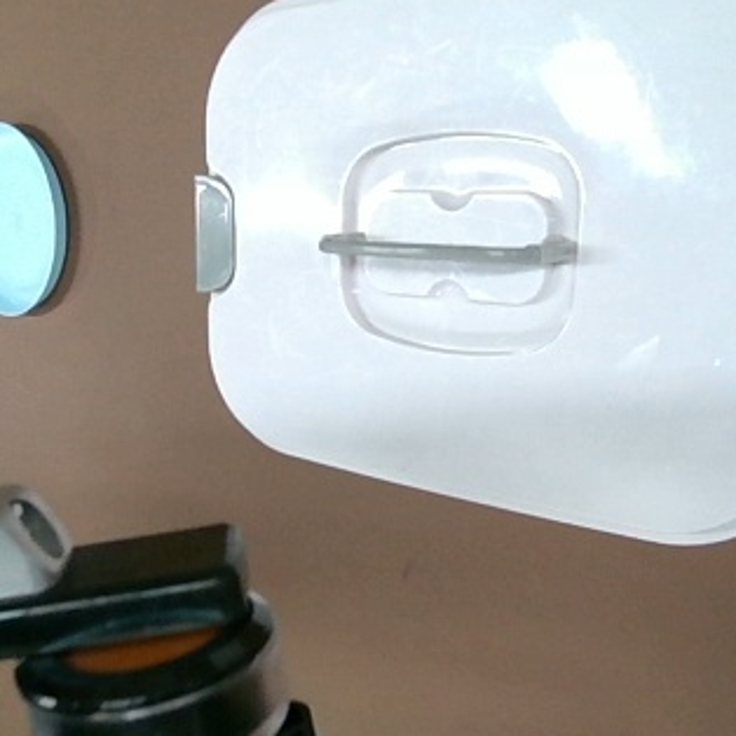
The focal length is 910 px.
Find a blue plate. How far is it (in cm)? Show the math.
Pixel: (5, 184)
Opposite edges: (9, 125), (9, 315)
Span in pixels = 315 - 125 = 190 px
True span ≈ 18.4 cm
Distance = focal length * true span / span in pixels = 910 * 18.4 / 190 = 88.1 cm
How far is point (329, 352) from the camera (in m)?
0.47
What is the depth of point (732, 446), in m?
0.35
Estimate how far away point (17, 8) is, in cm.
84.5
